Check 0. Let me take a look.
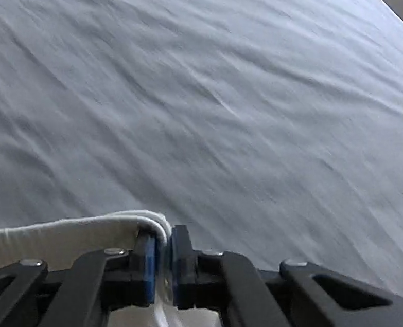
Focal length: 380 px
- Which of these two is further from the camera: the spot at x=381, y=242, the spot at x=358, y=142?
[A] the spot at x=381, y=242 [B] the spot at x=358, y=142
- [B]
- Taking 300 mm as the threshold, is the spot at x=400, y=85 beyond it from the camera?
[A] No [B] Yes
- [B]
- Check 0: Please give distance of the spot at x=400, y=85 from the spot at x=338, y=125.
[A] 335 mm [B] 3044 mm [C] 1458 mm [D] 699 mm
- [A]
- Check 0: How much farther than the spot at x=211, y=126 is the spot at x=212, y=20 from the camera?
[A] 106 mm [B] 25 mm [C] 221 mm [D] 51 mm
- [A]
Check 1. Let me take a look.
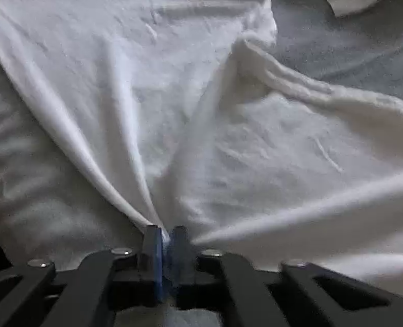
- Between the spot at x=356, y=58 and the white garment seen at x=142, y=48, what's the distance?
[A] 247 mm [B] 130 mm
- [B]
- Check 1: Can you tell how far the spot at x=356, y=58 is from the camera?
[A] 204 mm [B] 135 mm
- [A]
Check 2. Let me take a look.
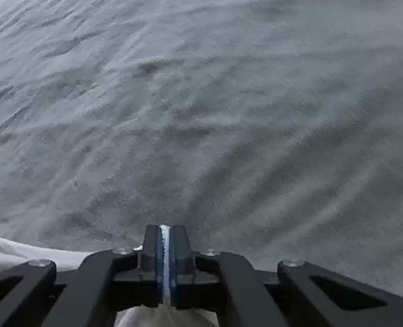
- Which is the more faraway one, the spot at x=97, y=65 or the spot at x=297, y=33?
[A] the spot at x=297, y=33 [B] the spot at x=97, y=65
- [B]
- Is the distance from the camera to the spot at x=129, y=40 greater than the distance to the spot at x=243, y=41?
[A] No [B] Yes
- [B]
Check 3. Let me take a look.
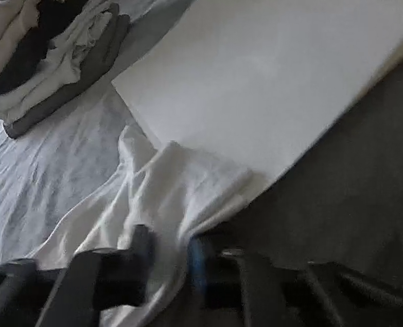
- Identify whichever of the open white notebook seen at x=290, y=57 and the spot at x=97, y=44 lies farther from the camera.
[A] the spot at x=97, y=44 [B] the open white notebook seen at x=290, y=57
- [A]
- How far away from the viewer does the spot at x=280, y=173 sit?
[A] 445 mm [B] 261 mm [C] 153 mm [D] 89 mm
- [C]
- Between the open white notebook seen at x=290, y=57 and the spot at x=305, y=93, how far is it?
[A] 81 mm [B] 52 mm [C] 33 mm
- [C]
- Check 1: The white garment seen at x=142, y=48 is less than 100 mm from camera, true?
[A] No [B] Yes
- [A]
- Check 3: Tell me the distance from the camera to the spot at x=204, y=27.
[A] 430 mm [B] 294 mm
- [B]
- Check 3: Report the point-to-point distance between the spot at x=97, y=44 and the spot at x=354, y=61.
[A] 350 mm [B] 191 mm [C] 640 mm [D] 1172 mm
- [A]
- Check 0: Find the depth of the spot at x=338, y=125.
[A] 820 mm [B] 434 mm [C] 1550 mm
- [B]
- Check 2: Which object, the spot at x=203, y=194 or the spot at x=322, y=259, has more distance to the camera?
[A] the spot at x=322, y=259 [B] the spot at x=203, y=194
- [B]
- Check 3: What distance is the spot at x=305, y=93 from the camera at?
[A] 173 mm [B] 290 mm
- [A]
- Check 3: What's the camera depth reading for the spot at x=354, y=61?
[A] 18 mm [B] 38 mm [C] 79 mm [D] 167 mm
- [D]
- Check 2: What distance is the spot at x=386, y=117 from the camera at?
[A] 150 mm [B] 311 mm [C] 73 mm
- [A]
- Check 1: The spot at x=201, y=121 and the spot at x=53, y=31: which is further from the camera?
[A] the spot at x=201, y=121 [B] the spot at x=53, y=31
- [B]
